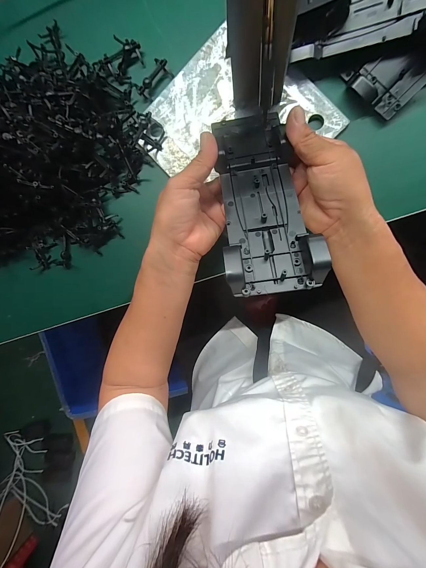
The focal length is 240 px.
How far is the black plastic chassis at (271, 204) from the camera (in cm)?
22.3
